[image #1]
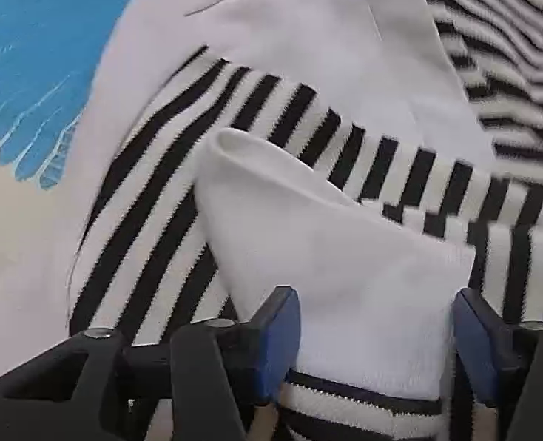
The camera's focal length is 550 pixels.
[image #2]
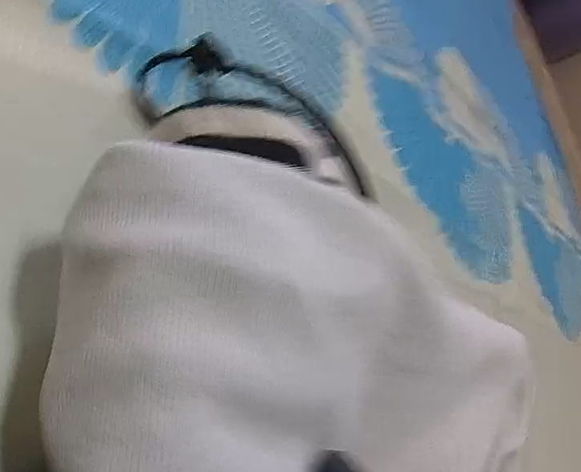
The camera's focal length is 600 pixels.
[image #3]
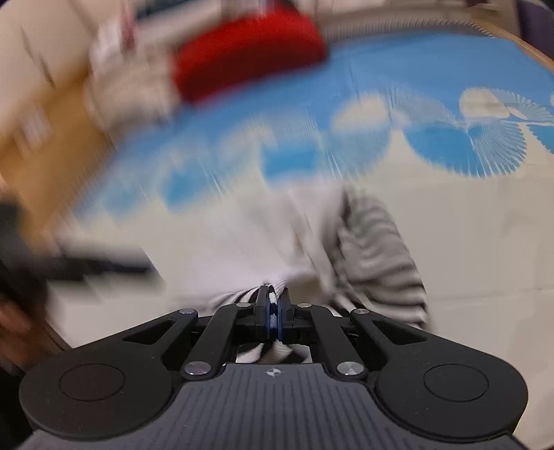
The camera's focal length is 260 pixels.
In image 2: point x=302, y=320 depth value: 5.2 inches.
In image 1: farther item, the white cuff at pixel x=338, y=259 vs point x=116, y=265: Point x=116, y=265.
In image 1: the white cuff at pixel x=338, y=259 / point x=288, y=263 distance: 0.6 inches.
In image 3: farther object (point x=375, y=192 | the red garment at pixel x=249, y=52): The red garment at pixel x=249, y=52.
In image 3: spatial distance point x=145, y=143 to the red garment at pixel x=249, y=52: 21.5 inches.
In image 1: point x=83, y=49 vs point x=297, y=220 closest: Point x=297, y=220.
